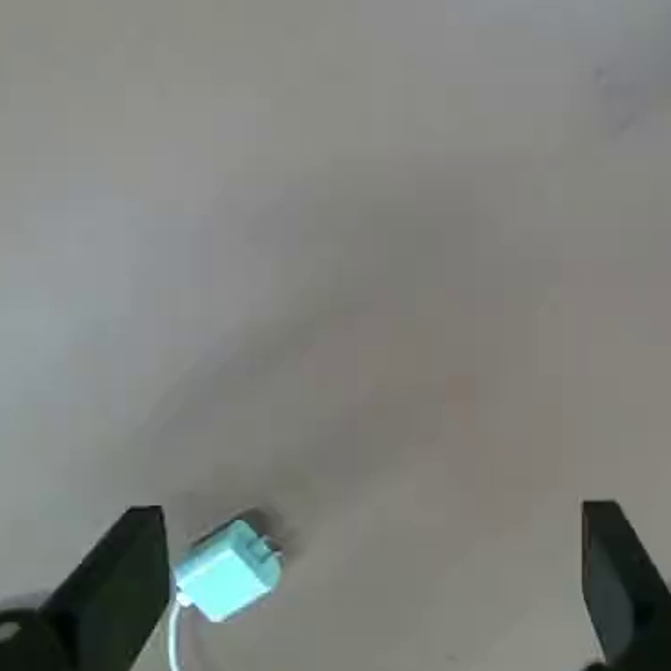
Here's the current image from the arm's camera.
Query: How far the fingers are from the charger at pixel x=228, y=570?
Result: 28.8 centimeters
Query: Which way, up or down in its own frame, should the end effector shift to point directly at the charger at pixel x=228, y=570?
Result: down
